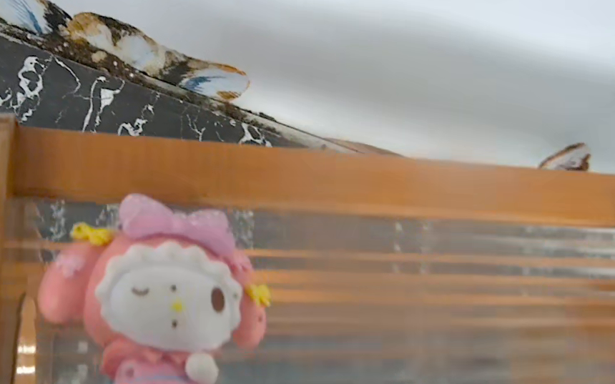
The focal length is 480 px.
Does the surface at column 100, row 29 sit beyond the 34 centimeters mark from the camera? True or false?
true

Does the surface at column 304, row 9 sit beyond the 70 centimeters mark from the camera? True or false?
false

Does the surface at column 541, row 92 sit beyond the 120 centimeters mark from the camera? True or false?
false

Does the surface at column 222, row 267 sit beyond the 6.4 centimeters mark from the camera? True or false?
true

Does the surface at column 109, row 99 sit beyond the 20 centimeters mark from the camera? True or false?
true

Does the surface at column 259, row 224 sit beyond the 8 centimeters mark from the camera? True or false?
true

